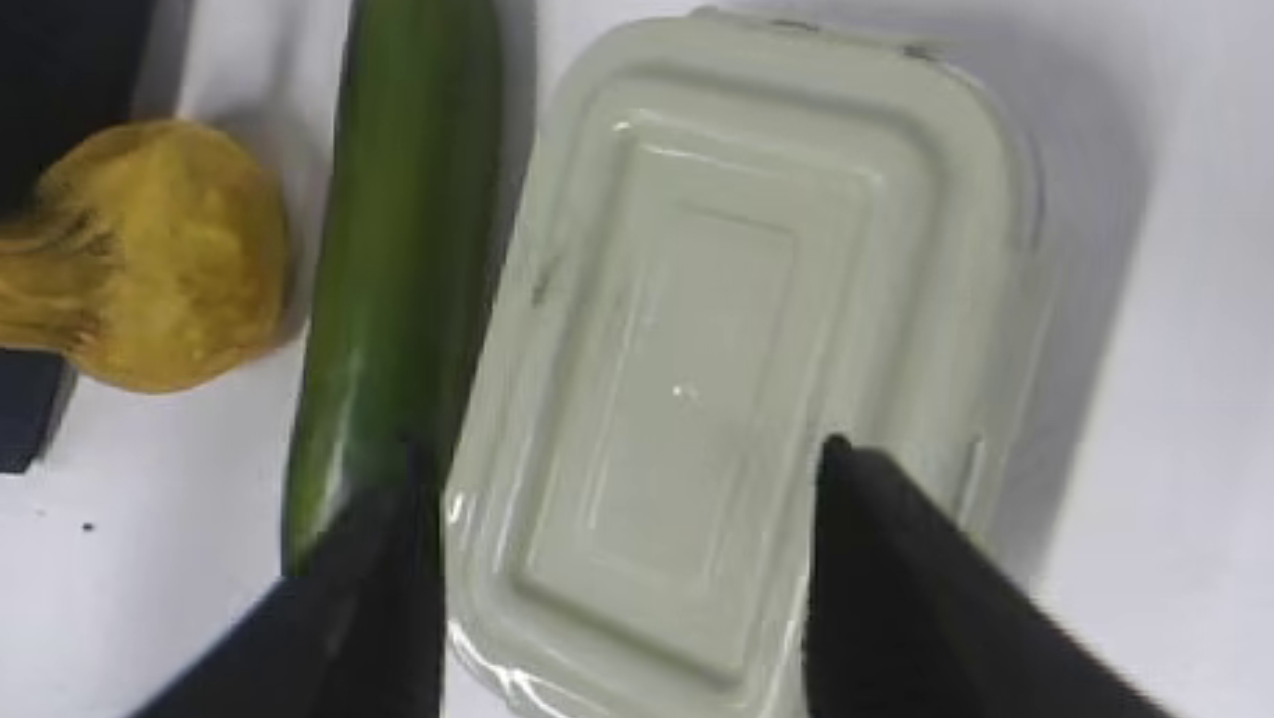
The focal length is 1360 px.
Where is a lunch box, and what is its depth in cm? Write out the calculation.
Position in the image: (738, 407)
Edge pixels: (488, 344), (1000, 475)
Span in the image = √((1000 − 488)² + (475 − 344)²) = 528 px
Real span ≈ 10.4 cm
Distance = focal length × real span / span in the image = 1360 × 10.4 / 528 = 26.8 cm
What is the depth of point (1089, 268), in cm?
27.8
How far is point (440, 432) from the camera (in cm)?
33.6
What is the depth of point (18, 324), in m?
0.337
